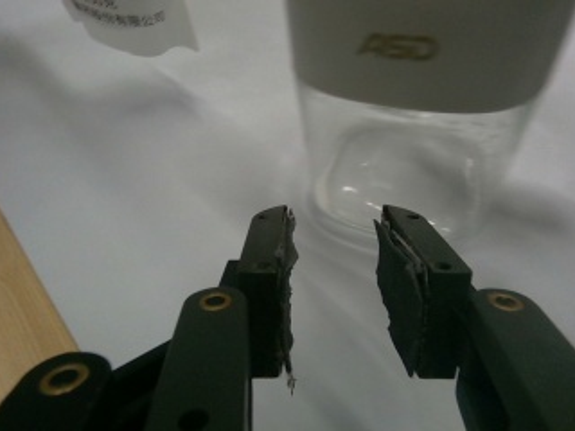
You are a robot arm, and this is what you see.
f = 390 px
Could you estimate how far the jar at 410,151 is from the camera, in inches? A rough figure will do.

7in

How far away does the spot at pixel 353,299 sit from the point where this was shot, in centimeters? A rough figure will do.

15cm

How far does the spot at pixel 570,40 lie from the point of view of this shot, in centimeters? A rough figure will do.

22cm

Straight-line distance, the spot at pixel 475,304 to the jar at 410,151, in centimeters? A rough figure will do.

13cm

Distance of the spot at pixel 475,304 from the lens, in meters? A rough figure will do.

0.07m

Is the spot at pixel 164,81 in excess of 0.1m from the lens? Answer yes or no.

yes

